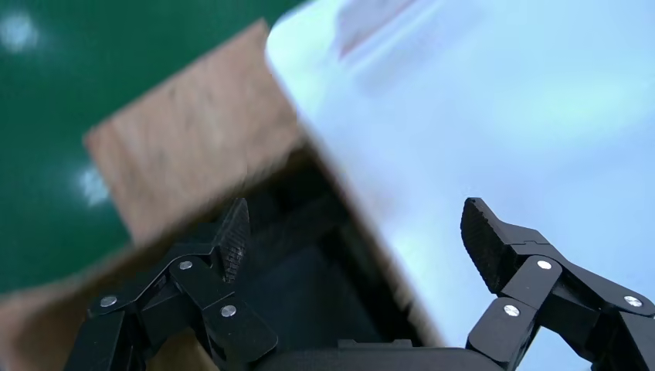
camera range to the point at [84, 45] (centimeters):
36.1
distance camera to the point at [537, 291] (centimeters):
9.1
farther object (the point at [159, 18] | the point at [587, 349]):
point at [159, 18]
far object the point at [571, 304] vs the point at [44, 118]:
point at [44, 118]
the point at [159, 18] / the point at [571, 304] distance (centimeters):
42.8
